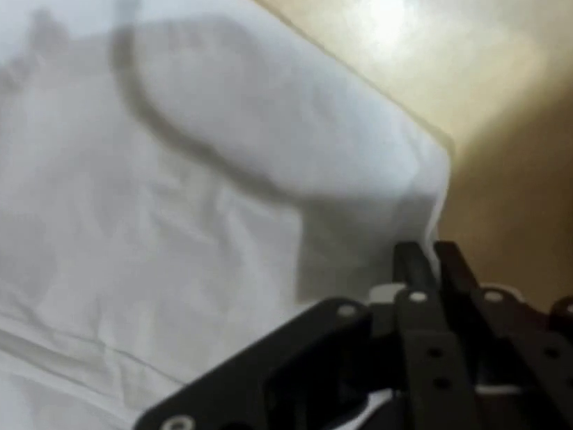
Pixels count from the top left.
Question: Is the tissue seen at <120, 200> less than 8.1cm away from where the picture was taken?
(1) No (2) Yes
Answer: (1)

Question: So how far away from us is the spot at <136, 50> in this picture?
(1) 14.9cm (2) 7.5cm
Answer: (1)

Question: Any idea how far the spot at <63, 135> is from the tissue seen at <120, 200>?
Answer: 2.3cm

